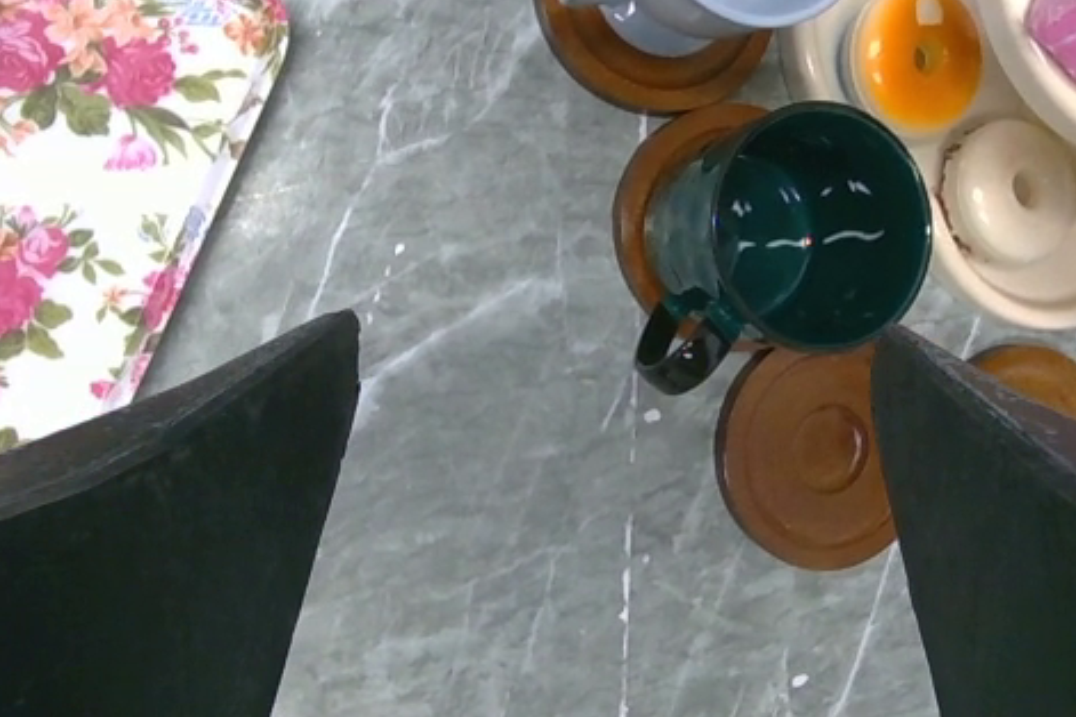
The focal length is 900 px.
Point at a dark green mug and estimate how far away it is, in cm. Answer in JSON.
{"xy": [791, 234], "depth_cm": 39.2}
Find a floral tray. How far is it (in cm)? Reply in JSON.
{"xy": [115, 62], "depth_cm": 32.2}
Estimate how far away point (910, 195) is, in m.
0.331
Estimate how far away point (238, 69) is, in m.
0.335
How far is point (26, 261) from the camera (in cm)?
30.9
